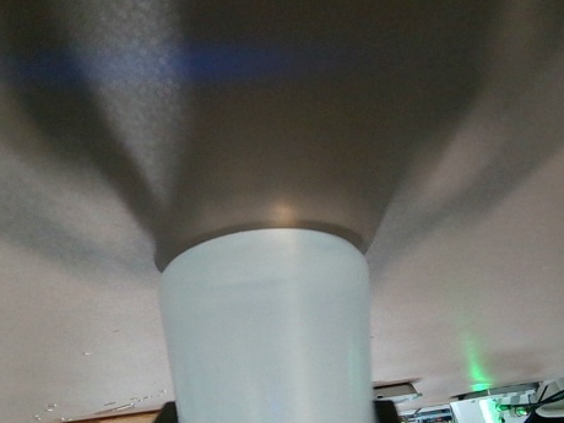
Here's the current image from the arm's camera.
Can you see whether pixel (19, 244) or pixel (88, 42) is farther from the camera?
Pixel (19, 244)
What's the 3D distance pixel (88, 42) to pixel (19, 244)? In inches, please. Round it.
3 inches
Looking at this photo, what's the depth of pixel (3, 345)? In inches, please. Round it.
9 inches
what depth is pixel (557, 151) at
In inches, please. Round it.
5 inches
